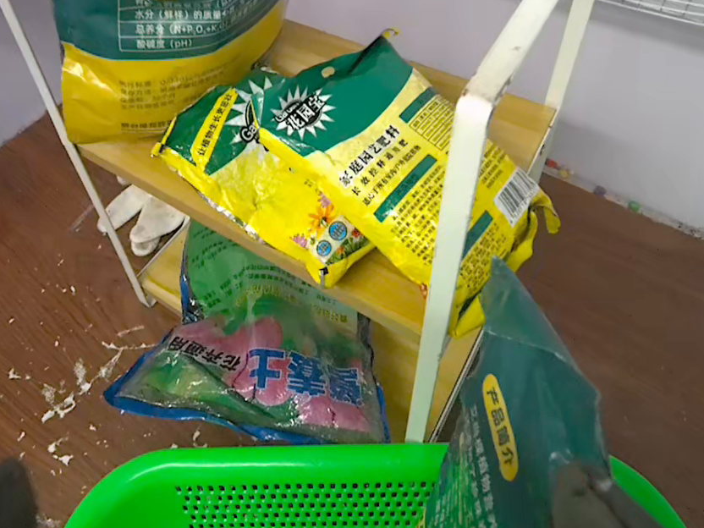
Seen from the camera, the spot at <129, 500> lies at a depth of 37.7 cm.
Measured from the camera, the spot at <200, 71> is 32.3 cm away.
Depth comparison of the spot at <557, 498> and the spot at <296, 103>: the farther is the spot at <296, 103>.
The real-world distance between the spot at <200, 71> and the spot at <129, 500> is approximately 26.0 cm.
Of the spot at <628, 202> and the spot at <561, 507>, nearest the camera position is the spot at <561, 507>.
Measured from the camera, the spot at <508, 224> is 31.2 cm away.
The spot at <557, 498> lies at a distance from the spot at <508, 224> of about 22.4 cm.
